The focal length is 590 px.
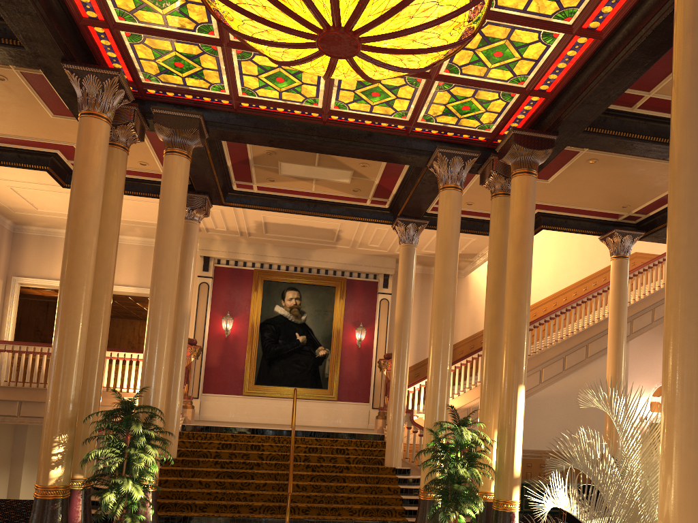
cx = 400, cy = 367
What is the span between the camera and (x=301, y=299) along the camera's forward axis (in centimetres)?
1636

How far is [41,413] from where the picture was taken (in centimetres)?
1175

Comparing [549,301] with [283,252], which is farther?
[549,301]

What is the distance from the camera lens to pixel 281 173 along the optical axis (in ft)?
35.2

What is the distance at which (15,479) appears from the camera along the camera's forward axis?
644 inches

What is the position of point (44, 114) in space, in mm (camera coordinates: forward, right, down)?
(9017, -5395, -3842)

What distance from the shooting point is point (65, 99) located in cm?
791

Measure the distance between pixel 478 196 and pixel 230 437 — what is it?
674 cm

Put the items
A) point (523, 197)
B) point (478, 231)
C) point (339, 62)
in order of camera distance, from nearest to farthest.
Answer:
point (339, 62) < point (523, 197) < point (478, 231)

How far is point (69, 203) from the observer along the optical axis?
279 inches

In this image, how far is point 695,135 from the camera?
10.4 feet

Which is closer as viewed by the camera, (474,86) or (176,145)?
(474,86)

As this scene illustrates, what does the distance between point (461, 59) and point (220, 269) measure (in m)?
10.6

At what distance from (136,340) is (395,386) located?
13.0 metres

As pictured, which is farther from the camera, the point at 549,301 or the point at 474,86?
the point at 549,301

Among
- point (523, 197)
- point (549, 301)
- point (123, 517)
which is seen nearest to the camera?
point (123, 517)

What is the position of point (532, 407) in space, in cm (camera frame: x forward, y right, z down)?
(1364, 317, 94)

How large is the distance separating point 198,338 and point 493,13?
38.6 feet

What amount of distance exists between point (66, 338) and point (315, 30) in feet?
14.4

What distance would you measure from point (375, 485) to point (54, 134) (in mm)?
8095

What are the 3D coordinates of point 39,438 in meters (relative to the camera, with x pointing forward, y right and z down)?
(17.39, -10.41, 2.11)

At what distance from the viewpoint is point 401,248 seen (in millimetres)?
11995

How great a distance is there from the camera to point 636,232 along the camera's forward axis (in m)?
11.8
